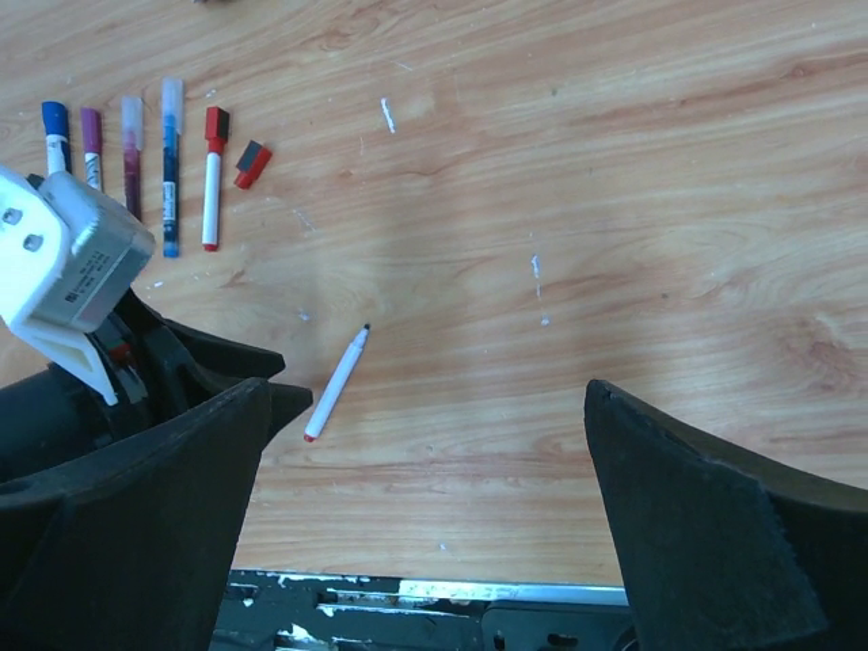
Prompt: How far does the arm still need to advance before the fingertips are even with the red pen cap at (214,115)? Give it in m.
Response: 0.281 m

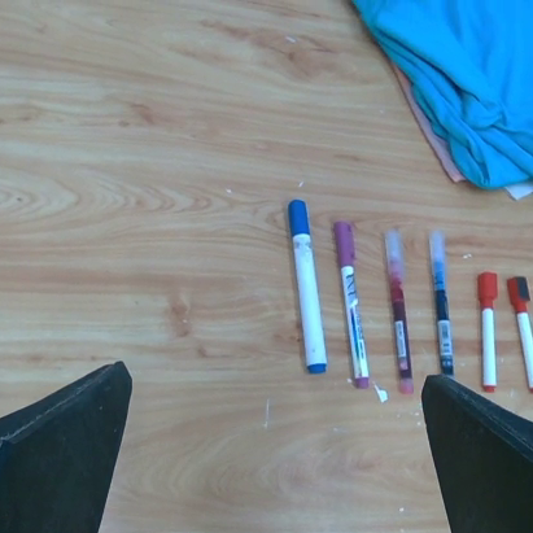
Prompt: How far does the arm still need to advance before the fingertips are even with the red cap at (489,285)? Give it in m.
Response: 0.226 m

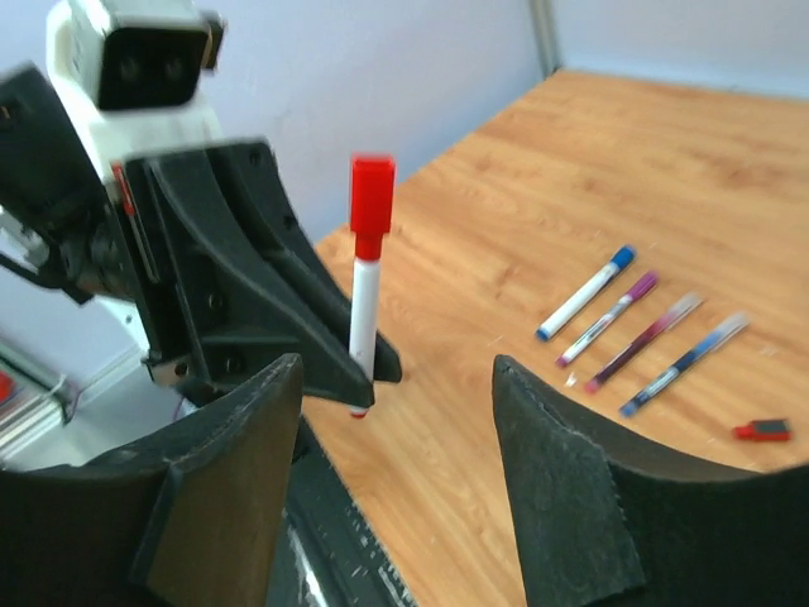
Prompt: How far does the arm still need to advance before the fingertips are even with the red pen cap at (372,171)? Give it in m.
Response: 0.038 m

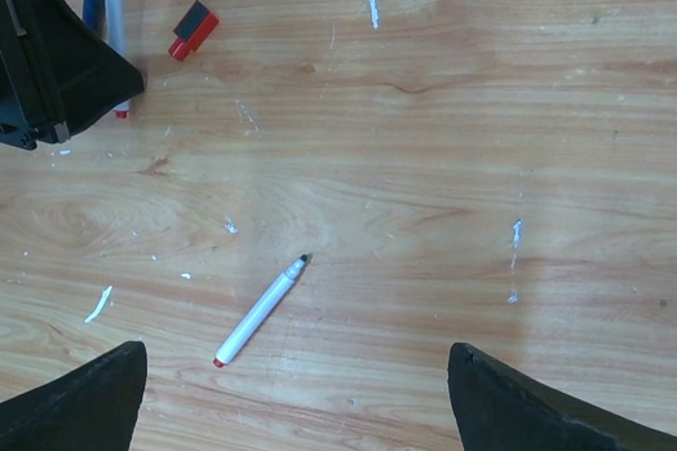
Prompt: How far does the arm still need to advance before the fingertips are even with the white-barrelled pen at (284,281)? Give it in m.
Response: 0.106 m

